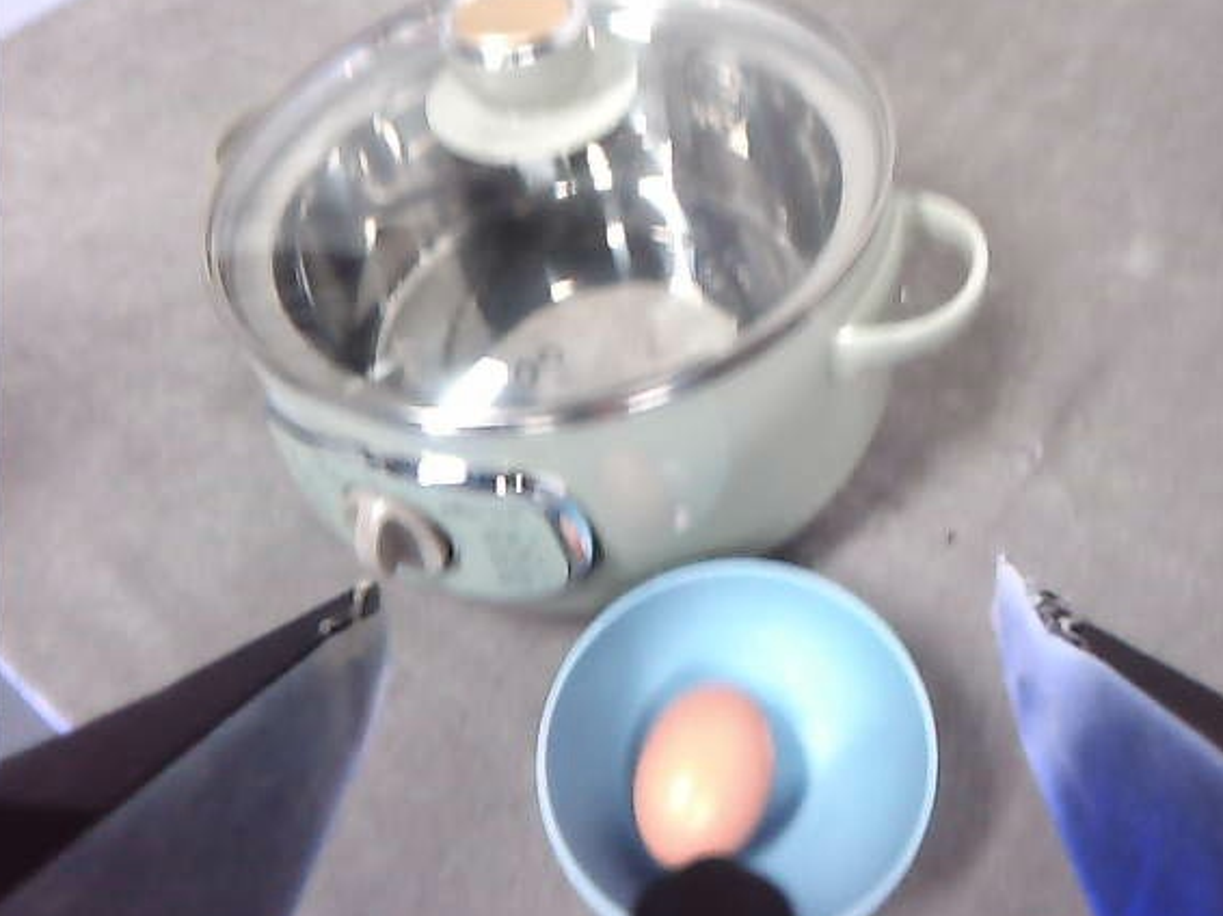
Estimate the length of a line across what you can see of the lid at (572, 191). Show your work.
True size ≈ 23.8 cm
Endpoints: (209, 260), (891, 132)
Size in pixels = √((891 - 209)² + (260 - 132)²) = 694 px
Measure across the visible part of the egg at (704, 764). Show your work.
True size ≈ 5.3 cm
Endpoints: (704, 685), (704, 856)
Size in pixels = 856 - 685 = 171 px
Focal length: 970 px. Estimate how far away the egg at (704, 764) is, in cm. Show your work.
Distance = focal length × true size / size in pixels = 970 × 5.3 / 171 = 30.1 cm
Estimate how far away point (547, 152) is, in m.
0.317
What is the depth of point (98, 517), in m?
0.438
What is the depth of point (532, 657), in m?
0.377
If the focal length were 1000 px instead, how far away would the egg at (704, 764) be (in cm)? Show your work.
Distance = focal length × true size / size in pixels = 1000 × 5.3 / 171 = 31.0 cm
